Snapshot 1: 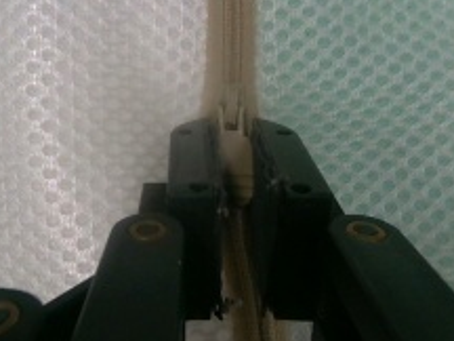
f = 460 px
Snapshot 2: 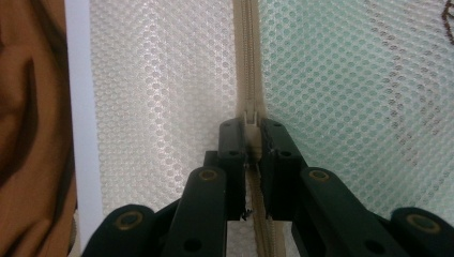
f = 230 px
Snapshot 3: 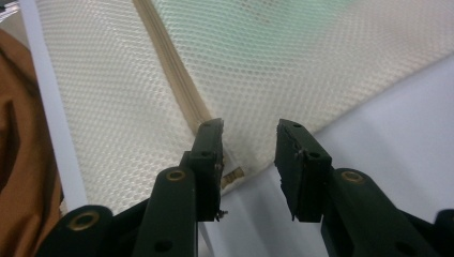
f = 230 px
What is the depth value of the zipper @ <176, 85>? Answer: roughly 159 mm
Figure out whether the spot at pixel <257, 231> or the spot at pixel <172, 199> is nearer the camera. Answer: the spot at pixel <172, 199>
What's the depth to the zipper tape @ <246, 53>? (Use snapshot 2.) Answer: roughly 103 mm
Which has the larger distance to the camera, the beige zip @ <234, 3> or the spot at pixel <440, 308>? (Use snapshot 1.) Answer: the beige zip @ <234, 3>
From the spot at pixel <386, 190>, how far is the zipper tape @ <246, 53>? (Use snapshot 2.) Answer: roughly 100 mm
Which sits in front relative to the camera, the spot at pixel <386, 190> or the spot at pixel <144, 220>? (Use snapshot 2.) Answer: the spot at pixel <144, 220>
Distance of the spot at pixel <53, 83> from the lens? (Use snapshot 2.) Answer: roughly 180 mm
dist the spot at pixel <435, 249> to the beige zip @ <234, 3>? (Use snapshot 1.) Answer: roughly 74 mm
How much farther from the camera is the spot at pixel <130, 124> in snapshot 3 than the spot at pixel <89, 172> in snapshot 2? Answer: 23 mm
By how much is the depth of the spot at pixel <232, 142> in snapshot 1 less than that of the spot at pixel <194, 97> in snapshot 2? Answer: 27 mm
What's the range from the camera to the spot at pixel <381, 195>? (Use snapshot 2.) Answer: roughly 119 mm
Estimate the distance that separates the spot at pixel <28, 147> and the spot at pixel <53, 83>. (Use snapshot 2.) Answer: roughly 56 mm
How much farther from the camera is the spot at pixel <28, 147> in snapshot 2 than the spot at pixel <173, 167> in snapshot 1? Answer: 104 mm
